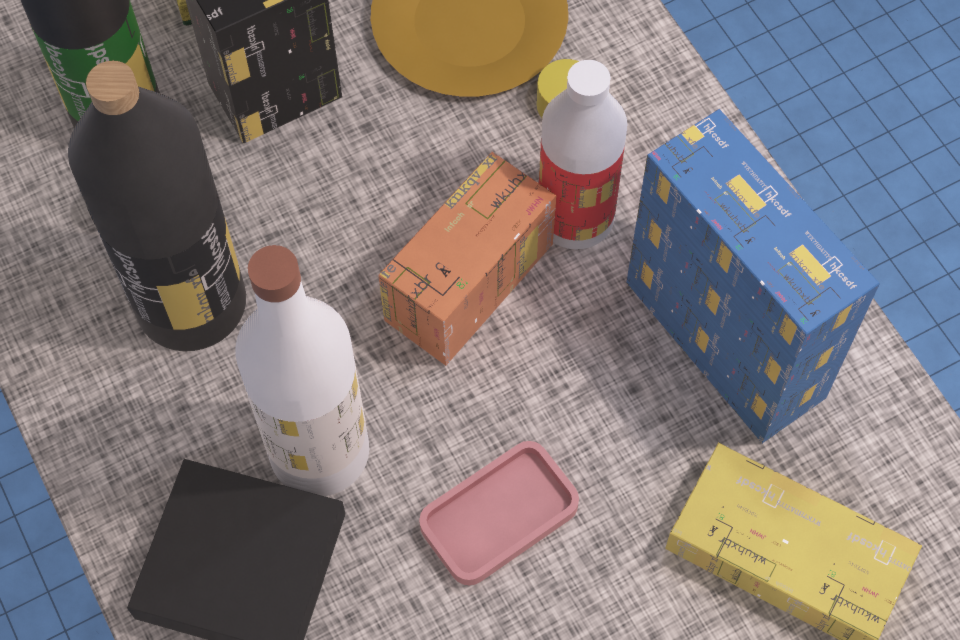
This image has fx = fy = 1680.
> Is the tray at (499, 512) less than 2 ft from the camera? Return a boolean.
false
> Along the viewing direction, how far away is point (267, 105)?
4.5 ft
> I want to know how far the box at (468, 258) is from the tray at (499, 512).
0.6 ft
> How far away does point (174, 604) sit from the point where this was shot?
3.9 ft
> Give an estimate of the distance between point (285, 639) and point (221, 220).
1.0 ft
